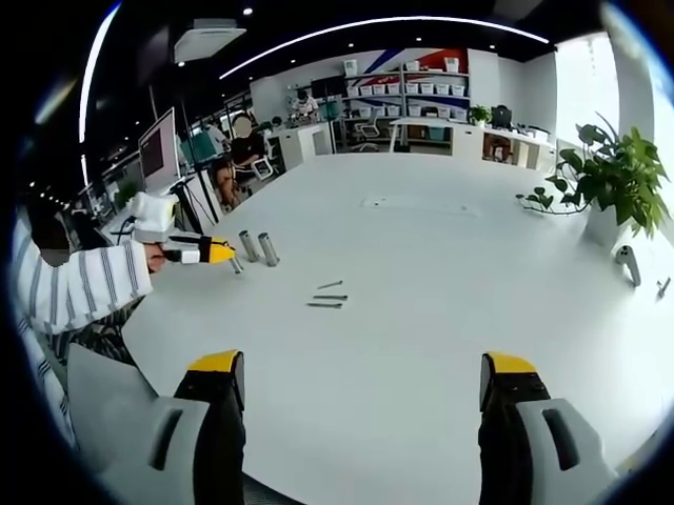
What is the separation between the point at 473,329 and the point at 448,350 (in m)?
0.049

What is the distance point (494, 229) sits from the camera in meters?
0.412

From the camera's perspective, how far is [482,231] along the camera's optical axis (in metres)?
0.411

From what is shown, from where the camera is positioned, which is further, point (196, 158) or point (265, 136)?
point (265, 136)

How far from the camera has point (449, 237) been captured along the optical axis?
410 millimetres

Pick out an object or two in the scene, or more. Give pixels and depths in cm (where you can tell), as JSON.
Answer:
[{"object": "metal pins", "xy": [265, 249], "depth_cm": 38.2}, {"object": "striped sleeve", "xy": [85, 285]}, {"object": "cotter pins", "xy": [329, 297], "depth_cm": 32.8}]

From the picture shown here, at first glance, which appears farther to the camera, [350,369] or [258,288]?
[258,288]

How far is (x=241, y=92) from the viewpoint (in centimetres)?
435.6

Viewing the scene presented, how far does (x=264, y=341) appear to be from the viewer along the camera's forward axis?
27.7cm

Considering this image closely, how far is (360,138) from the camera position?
172.41 inches

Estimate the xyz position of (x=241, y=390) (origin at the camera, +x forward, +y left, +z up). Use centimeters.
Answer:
(8.3, 5.2, -6.3)

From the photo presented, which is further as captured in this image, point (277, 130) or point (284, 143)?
point (277, 130)

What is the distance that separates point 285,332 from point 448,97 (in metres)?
5.213

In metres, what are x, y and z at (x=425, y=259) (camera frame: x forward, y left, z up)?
(0.369, -0.129, -0.003)

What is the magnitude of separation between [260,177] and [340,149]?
2611 millimetres

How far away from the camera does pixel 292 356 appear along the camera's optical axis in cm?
25.6

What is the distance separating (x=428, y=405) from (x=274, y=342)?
20.8 cm

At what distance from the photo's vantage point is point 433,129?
3930 mm
